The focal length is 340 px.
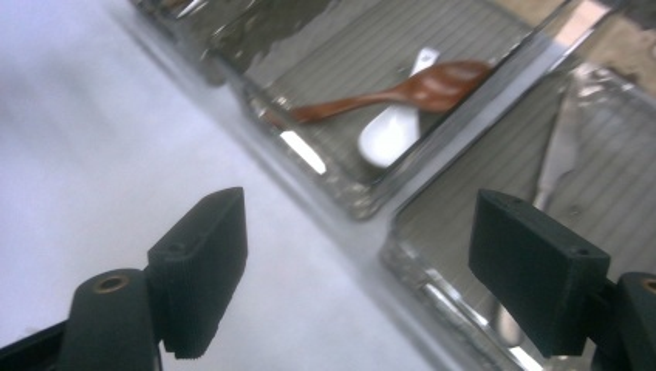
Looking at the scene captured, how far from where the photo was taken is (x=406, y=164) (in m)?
0.202

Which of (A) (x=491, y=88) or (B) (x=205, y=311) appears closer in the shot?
(B) (x=205, y=311)

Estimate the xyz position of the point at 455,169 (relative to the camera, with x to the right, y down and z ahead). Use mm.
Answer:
(99, -13, 261)

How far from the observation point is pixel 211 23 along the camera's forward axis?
9.94 inches

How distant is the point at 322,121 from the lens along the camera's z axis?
11.16 inches

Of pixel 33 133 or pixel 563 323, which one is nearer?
pixel 563 323

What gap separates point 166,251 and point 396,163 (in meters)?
0.138

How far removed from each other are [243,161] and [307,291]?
0.116m

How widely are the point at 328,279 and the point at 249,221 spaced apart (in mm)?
73

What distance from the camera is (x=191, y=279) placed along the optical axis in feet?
0.215

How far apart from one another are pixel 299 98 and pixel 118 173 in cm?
16.4

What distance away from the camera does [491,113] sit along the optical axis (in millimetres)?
278

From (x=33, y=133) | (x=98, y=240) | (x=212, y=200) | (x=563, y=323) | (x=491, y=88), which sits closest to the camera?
(x=563, y=323)

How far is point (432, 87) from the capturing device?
0.826 ft

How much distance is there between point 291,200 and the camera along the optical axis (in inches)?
10.22

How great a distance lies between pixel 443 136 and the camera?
233 mm

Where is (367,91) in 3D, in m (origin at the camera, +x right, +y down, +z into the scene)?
(0.035, -0.082, 0.293)

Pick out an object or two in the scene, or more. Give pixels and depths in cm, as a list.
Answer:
- white spoon [392, 135]: 25.4 cm
